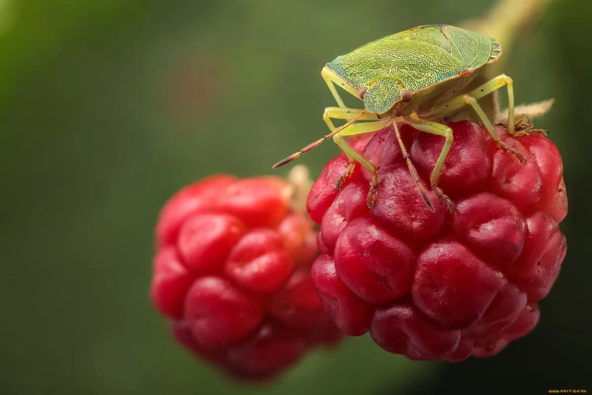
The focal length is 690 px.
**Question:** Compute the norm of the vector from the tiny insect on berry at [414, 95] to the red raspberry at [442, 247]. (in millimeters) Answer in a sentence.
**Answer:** I'd say 10 mm.

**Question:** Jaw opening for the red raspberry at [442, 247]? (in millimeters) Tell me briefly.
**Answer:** Close to 17 mm.

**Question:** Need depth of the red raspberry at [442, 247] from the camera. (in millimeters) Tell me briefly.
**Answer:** Somewhere near 42 mm.

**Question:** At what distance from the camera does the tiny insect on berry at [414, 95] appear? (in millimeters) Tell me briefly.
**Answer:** 45 mm or so.

